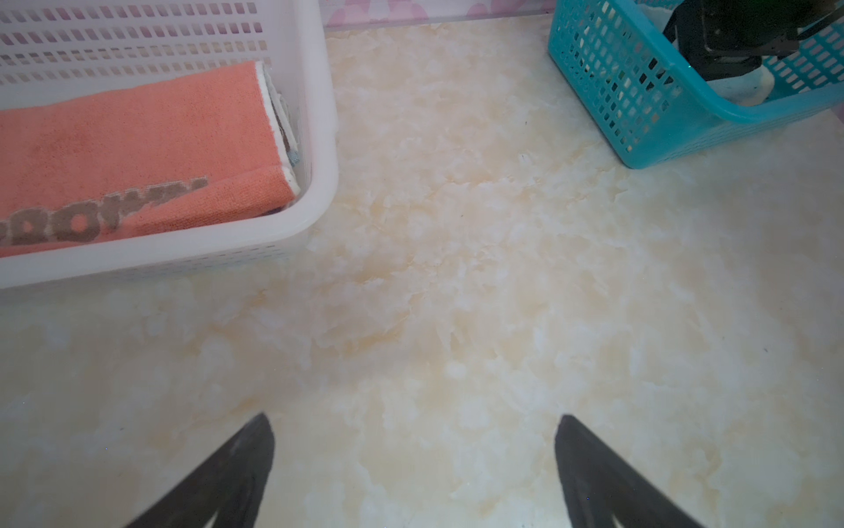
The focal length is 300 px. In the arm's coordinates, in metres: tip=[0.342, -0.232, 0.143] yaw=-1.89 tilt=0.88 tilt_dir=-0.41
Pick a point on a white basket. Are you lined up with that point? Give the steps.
White basket: pixel (77, 48)
Spot straight below the gripper: (390, 415)
Gap right in the picture ≈ -0.274 m
Gap up in the picture ≈ 0.269 m
Picture right, in the arm's axes = (cos(yaw), sin(yaw)) = (cos(-1.89), sin(-1.89)) = (-0.314, -0.949)
Picture up, in the arm's axes = (-sin(yaw), cos(yaw)) = (0.949, -0.314)
Move = gap right × picture right + gap up × picture up = -0.274 × (-0.314, -0.949) + 0.269 × (0.949, -0.314) = (0.341, 0.176) m
New position = tip + move = (0.342, -0.232) + (0.341, 0.176) = (0.683, -0.056) m
Length of the move = √(0.341² + 0.176²) = 0.384 m
Lined up (within 0.02 m)? 0.384 ≥ 0.02, so no
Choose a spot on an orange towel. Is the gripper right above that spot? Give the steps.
Orange towel: pixel (162, 156)
Spot straight below the gripper: (390, 415)
Gap right in the picture ≈ -0.172 m
Gap up in the picture ≈ 0.163 m
Picture right, in the arm's axes = (cos(yaw), sin(yaw)) = (cos(-1.89), sin(-1.89)) = (-0.314, -0.949)
Picture up, in the arm's axes = (-sin(yaw), cos(yaw)) = (0.949, -0.314)
Move = gap right × picture right + gap up × picture up = -0.172 × (-0.314, -0.949) + 0.163 × (0.949, -0.314) = (0.209, 0.112) m
New position = tip + move = (0.342, -0.232) + (0.209, 0.112) = (0.551, -0.120) m
Length of the move = √(0.209² + 0.112²) = 0.237 m
Lined up (within 0.02 m)? 0.237 ≥ 0.02, so no
